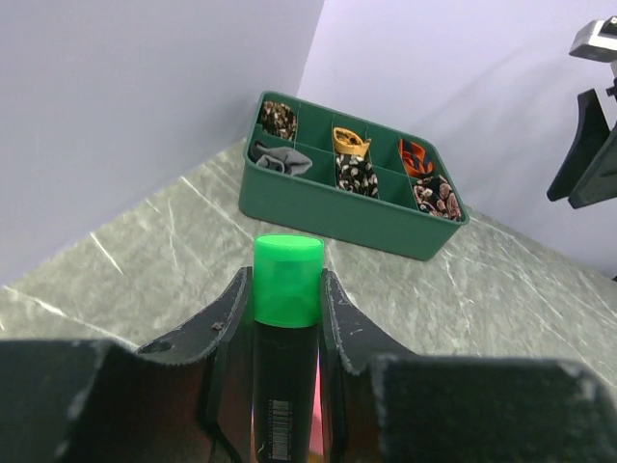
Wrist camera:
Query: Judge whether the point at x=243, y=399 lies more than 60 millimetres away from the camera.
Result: yes
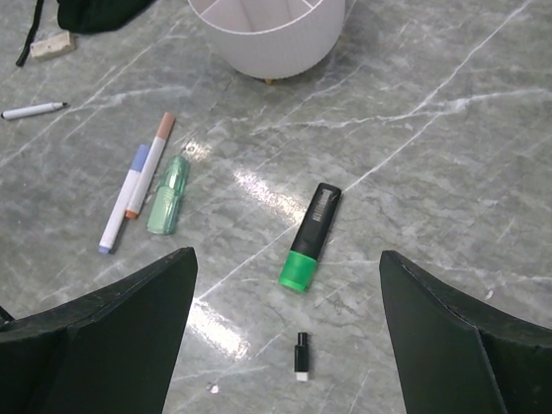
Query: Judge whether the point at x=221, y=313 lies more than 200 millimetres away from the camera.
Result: yes
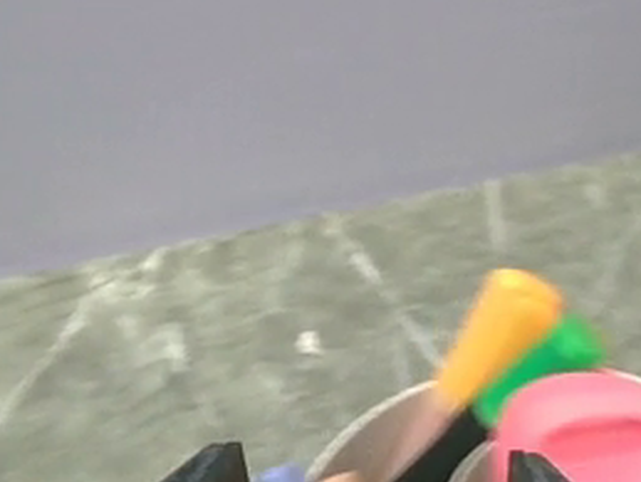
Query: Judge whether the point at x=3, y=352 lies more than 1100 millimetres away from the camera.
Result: no
